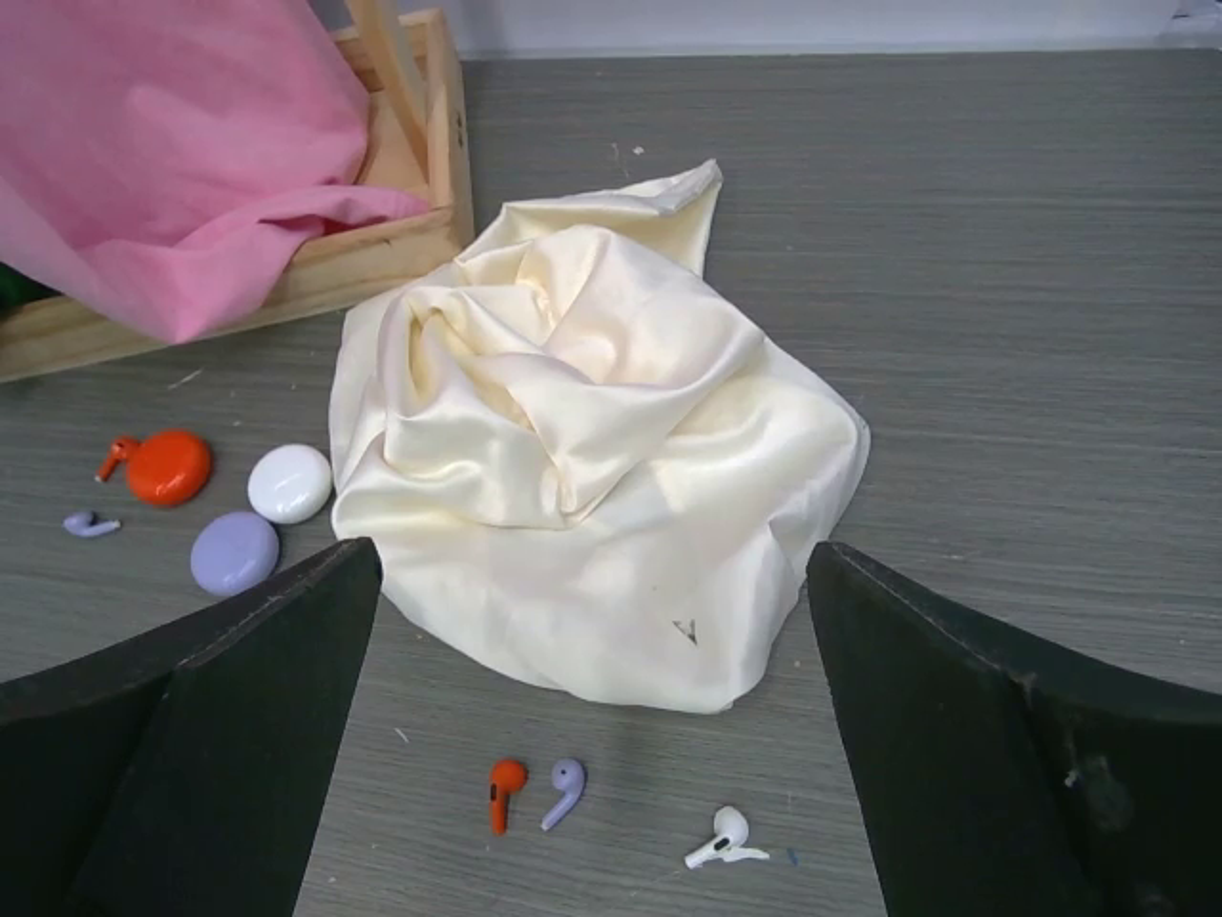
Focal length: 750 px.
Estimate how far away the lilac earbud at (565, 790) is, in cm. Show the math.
Actual span ≈ 2.7 cm
Edges: (560, 819), (572, 760)
Span in pixels = √((572 − 560)² + (819 − 760)²) = 60 px
Distance from the camera = focal length × actual span / span in pixels = 750 × 2.7 / 60 = 33.8 cm
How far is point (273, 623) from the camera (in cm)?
10.5
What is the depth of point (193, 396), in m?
0.496
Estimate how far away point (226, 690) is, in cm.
9.2
